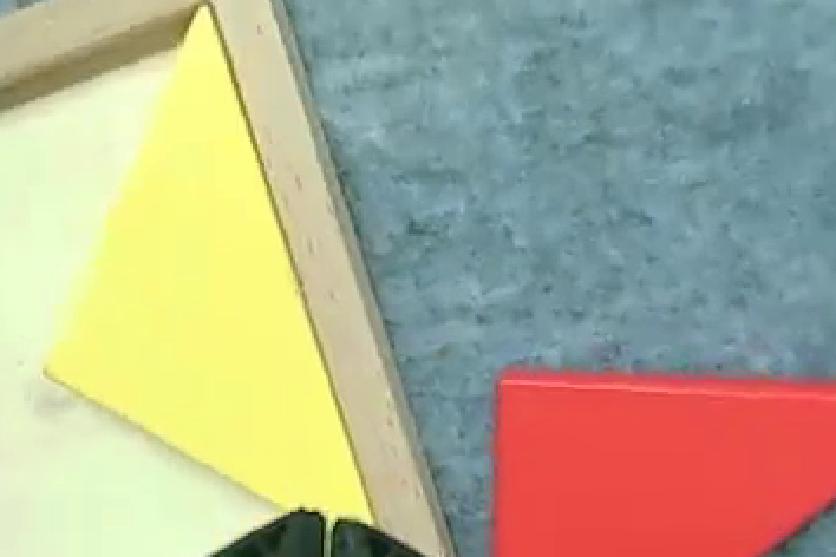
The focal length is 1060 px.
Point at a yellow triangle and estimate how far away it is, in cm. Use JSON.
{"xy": [190, 331], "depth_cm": 17.5}
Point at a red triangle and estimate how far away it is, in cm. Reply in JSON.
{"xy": [645, 485], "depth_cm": 16.3}
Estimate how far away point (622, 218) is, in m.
0.167
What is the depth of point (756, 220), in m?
0.163
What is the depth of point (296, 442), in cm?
17.5
